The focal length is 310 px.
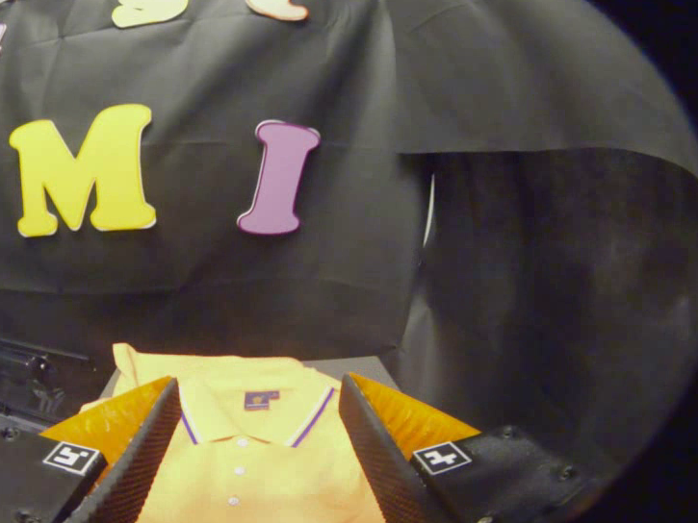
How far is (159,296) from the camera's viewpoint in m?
0.60

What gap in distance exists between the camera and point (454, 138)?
0.51 meters

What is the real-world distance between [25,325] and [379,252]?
0.96 meters

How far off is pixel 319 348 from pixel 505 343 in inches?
19.34

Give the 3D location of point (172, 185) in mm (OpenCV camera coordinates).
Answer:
(-347, -182, 535)

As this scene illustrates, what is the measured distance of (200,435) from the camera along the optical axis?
21.9cm

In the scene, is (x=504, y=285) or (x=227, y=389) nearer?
(x=227, y=389)

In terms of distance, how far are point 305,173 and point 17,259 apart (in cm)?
74.3

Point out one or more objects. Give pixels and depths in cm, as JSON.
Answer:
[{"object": "orange-yellow polo shirt", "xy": [244, 472], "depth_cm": 19.0}, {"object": "black booth wall", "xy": [181, 284], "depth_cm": 61.6}]

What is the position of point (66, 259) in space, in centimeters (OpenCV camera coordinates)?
(-61.1, -0.5, 47.3)

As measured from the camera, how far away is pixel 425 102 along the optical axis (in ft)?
1.81

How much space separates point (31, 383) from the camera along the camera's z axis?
254 mm

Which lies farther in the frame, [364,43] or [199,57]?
[364,43]

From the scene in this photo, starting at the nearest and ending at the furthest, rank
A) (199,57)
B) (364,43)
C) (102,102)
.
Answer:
(102,102)
(199,57)
(364,43)

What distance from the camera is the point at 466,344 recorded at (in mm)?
622

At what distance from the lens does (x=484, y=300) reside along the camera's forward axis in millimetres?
583

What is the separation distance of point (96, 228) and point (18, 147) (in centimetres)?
32.4

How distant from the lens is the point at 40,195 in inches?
15.60
